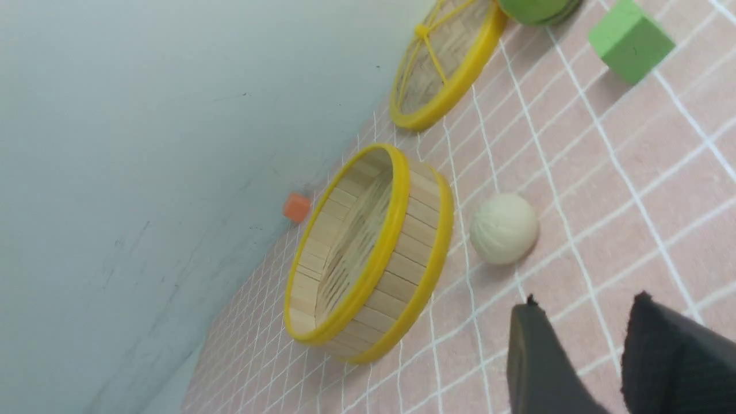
**Question:** Find the depth of point (533, 92). Answer in meters. Answer in JSON.
**Answer:** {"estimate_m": 0.461}

**Question:** Need to know how much deeper point (428, 370) is than point (619, 226). Answer in meters. Answer in JSON.
**Answer:** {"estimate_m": 0.105}

**Question:** Which has more distance from the camera: point (445, 22) or point (411, 382)? Answer in JSON.
**Answer:** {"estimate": "point (445, 22)"}

**Question:** is point (540, 378) further away than 0.05 metres from cam
Answer in JSON.
**Answer:** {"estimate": true}

**Question:** How far from the camera would you say point (704, 168) is? Answer in meters. Answer in JSON.
**Answer:** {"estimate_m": 0.287}

**Question:** Estimate the distance that separates point (533, 92) and point (704, 168). Answer in meters. Answer in JSON.
**Answer:** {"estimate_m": 0.197}

**Question:** dist point (540, 378) to point (445, 22)? Answer in meters. Answer in JSON.
**Answer:** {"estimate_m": 0.596}

